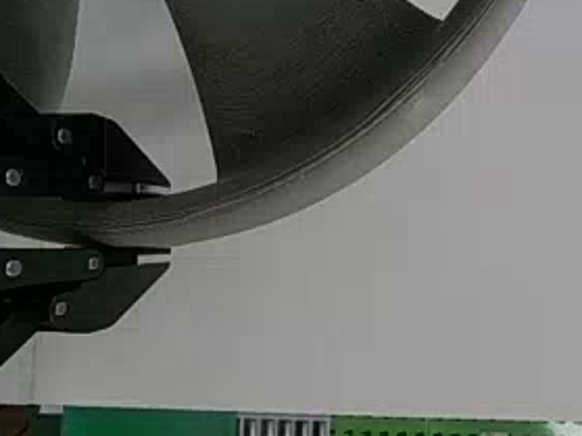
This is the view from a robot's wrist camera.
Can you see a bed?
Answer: No
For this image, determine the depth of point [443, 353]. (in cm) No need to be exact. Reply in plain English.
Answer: Roughly 37 centimetres.
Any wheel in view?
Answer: Yes
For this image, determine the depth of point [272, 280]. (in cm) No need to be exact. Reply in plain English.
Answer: I'd estimate 39 centimetres.
